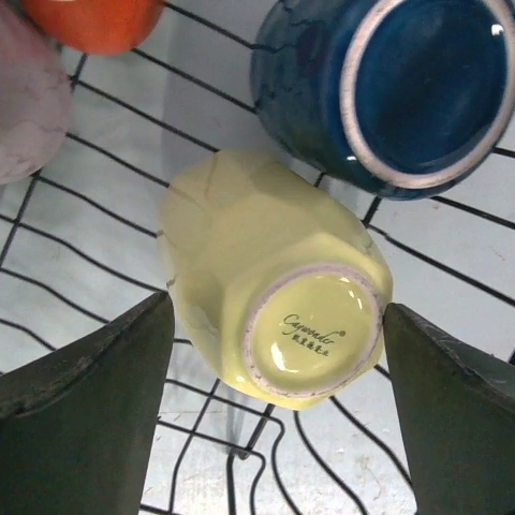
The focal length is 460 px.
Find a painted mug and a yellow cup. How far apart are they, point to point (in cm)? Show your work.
Painted mug: pixel (386, 75), depth ≈ 15.2 cm
Yellow cup: pixel (279, 284), depth ≈ 13.7 cm
Difference across the image ≈ 7.7 cm
Depth difference = 15.2 - 13.7 = 1.5 cm
Straight-line distance = √(difference across the image² + depth difference²) = √(7.7² + 1.5²) = 7.8 cm
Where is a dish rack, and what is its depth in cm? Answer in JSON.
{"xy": [503, 260], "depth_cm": 30.8}
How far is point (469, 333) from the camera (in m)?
0.318
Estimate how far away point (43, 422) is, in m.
0.070
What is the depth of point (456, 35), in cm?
15.3
